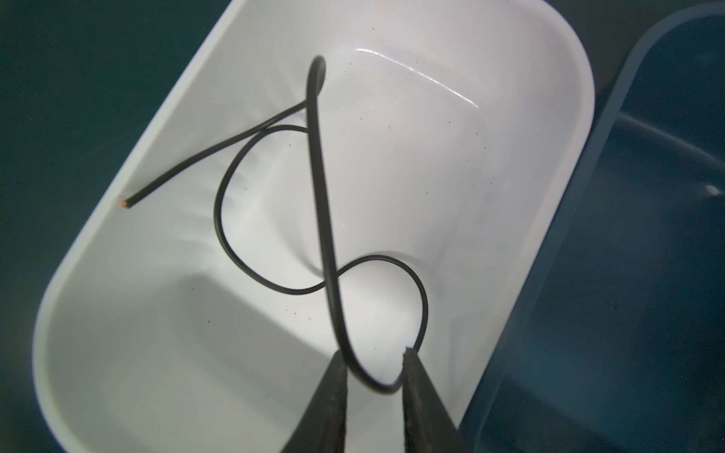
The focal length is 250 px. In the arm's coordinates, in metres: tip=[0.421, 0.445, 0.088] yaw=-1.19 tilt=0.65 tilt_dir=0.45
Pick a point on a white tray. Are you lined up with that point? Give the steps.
White tray: pixel (157, 353)
Spot straight below the gripper: (376, 327)
Gap right in the image ≈ -0.109 m
Gap up in the image ≈ -0.006 m
Image right, in the arm's axes = (cos(yaw), sin(yaw)) = (cos(-1.19), sin(-1.19)) = (0.372, -0.928)
Image up, in the arm's axes = (-sin(yaw), cos(yaw)) = (0.928, 0.372)
Move = gap right * image right + gap up * image up = -0.109 * (0.372, -0.928) + (-0.006) * (0.928, 0.372) = (-0.046, 0.099) m
New position = tip + move = (0.421, 0.445) + (-0.046, 0.099) = (0.375, 0.544) m
Distance to move = sqrt((-0.046)^2 + 0.099^2) = 0.109 m
Lined up (within 0.02 m)? 0.109 >= 0.02, so no
